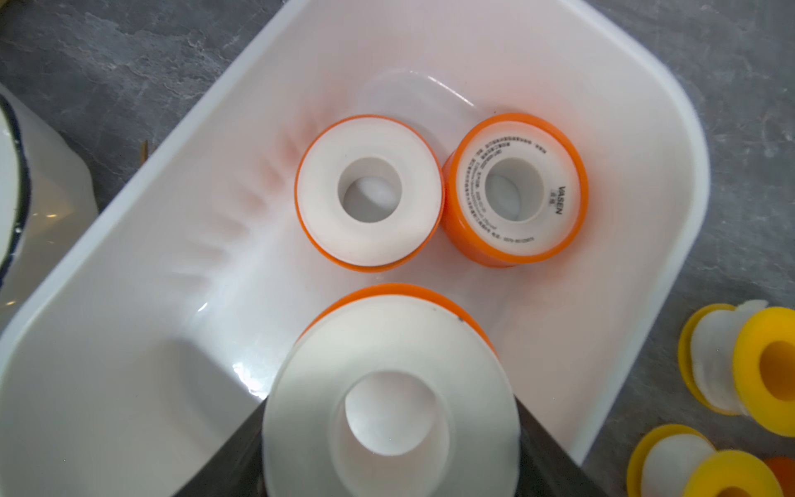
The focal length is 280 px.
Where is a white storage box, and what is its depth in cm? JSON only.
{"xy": [128, 344], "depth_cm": 11.3}
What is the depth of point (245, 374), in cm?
14.4
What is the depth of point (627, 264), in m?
0.11
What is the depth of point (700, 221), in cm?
10.0
